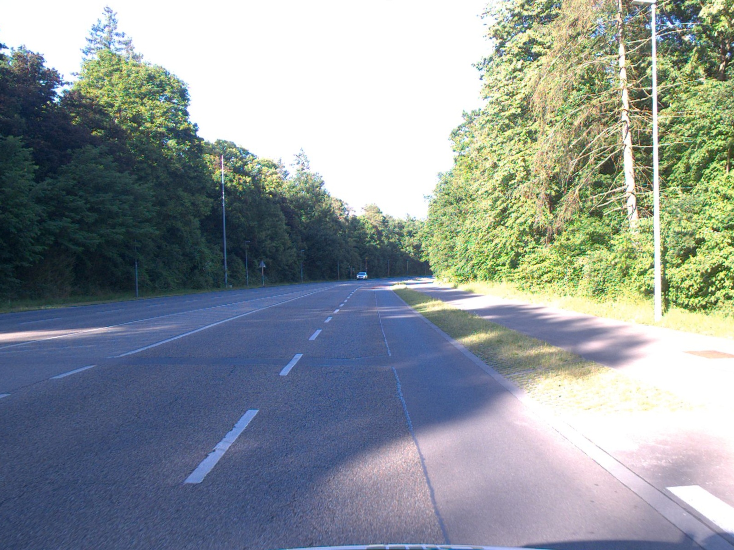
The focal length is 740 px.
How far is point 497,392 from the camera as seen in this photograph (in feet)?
32.7

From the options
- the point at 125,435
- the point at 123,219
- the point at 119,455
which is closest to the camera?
the point at 119,455

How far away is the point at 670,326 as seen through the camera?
1907cm

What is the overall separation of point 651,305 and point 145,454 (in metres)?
20.3

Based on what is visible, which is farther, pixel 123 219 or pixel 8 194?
pixel 123 219

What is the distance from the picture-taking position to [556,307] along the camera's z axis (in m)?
30.0

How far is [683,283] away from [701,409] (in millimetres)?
13331

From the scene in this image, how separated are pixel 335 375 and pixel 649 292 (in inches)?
645

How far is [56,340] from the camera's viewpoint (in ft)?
55.8

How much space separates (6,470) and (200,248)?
64524 mm

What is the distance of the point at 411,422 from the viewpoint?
7.77 metres

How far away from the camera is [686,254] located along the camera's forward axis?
71.5ft

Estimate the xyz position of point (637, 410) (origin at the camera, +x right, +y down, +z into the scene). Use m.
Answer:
(3.09, 1.48, 8.40)

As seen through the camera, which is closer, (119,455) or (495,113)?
(119,455)

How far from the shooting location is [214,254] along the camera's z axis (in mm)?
78488

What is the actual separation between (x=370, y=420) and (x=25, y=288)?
130 ft

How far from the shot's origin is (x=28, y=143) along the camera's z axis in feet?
138

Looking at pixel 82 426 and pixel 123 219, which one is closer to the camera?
pixel 82 426

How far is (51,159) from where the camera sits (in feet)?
141

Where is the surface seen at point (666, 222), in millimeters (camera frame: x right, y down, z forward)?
(9849, -1638, 24106)

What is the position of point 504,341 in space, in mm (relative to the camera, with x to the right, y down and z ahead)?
(3100, 1419, 16590)

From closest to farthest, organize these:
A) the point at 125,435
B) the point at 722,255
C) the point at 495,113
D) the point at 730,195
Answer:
the point at 125,435
the point at 722,255
the point at 730,195
the point at 495,113

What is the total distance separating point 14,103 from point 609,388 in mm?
37212
